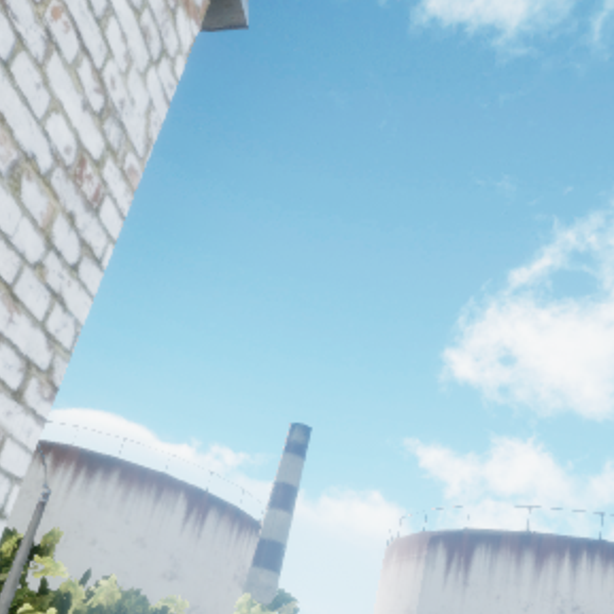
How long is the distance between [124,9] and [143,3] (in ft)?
1.05

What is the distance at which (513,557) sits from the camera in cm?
7975

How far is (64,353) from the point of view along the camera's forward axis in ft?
15.4

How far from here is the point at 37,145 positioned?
4286 mm

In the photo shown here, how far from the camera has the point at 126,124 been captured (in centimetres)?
536

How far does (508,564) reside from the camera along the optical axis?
261 ft

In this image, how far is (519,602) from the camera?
7634 cm

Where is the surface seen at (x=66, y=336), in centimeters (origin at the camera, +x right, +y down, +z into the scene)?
(-174, 22, 470)

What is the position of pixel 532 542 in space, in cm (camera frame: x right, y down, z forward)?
(2515, 2750, 7976)

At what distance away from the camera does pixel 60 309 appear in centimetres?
460

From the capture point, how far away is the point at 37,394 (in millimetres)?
4375

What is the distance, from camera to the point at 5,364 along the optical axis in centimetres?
404

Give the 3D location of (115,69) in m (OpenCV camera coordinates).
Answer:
(-1.45, -1.71, 5.17)
